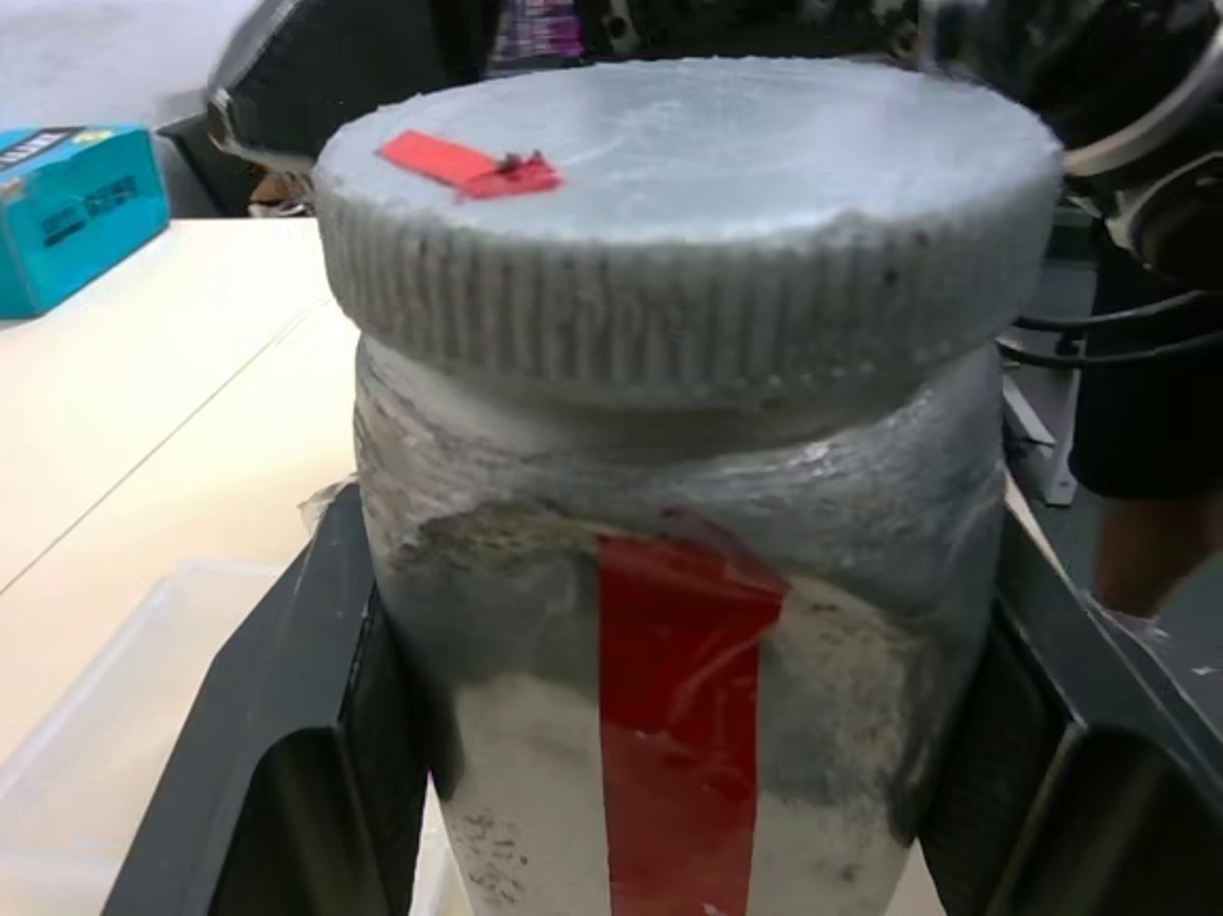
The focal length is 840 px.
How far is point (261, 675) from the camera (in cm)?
6.3
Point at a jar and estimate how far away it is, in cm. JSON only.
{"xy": [656, 642], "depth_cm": 5.7}
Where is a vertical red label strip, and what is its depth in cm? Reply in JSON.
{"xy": [688, 608], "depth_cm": 5.6}
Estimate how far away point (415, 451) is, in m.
0.06
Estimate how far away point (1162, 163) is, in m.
0.23
